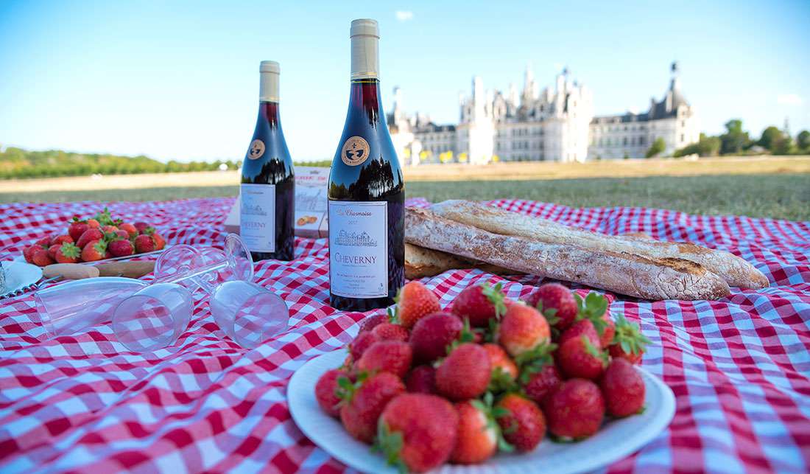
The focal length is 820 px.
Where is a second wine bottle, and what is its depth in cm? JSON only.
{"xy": [268, 179], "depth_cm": 110.2}
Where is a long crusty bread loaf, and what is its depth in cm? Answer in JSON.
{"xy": [601, 242], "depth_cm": 103.2}
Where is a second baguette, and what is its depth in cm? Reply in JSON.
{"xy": [565, 261], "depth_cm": 96.4}
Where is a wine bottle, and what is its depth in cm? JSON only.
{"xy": [365, 192], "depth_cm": 86.6}
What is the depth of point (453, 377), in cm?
52.8
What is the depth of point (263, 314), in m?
0.760
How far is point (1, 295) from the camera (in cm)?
89.5
